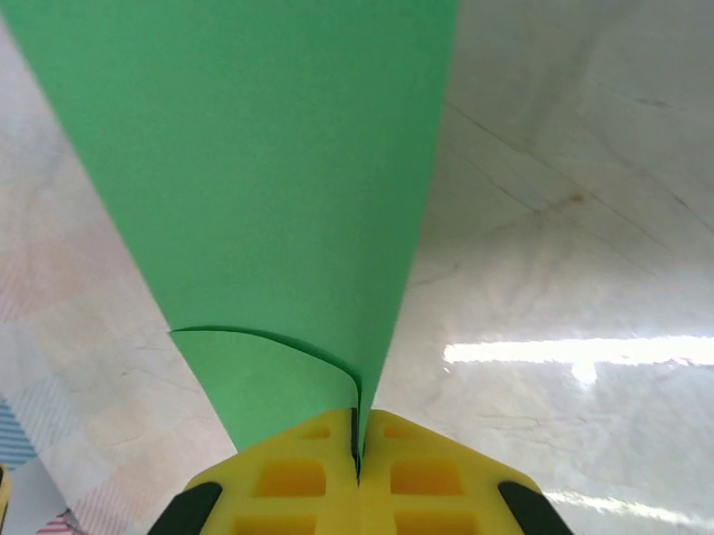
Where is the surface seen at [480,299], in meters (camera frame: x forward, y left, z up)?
(0.125, -0.037, -0.009)

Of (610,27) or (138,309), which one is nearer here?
(610,27)

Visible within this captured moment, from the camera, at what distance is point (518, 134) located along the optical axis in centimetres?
10.3

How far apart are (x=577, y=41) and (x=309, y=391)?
126 mm

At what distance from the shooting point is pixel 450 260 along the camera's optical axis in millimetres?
125

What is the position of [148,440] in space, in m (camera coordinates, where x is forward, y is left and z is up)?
(0.307, 0.143, -0.121)

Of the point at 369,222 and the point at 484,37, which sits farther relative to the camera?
the point at 369,222

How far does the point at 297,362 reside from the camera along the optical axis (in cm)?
15.0

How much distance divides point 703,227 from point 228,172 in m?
0.12

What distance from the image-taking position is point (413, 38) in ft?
0.35

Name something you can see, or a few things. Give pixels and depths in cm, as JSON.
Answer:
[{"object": "paper", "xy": [258, 167], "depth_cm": 13.4}]

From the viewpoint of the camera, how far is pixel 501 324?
0.12m

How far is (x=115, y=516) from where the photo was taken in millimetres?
436

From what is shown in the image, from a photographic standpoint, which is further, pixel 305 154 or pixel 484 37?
pixel 305 154

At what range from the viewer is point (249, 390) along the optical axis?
0.16 m

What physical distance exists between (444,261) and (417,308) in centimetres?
1.9

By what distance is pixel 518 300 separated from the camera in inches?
4.68

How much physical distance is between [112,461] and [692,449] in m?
0.41
